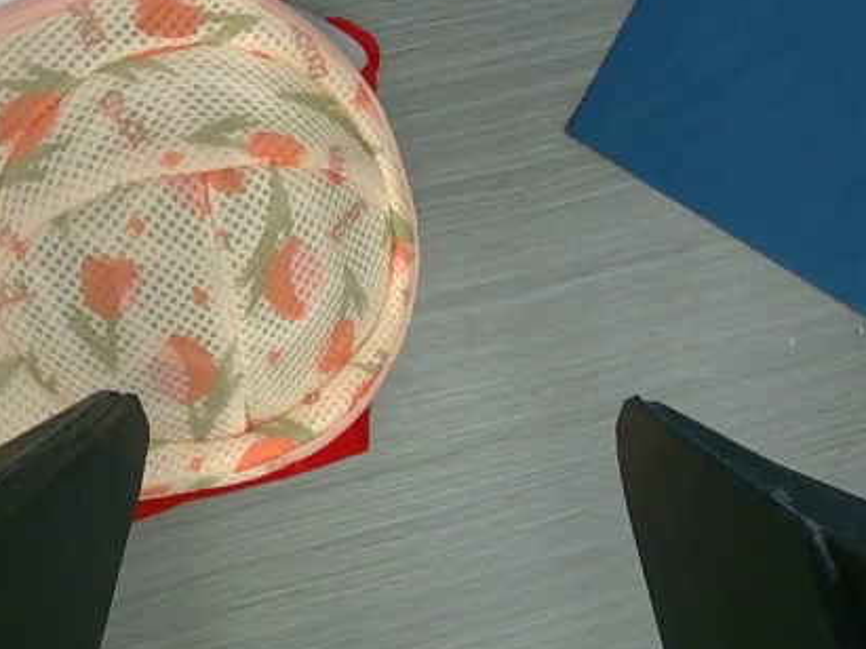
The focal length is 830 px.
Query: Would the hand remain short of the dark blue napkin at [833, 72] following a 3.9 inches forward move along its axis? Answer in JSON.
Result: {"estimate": true}
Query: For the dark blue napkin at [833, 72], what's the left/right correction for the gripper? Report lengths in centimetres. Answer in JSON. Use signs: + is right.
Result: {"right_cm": 20.2}
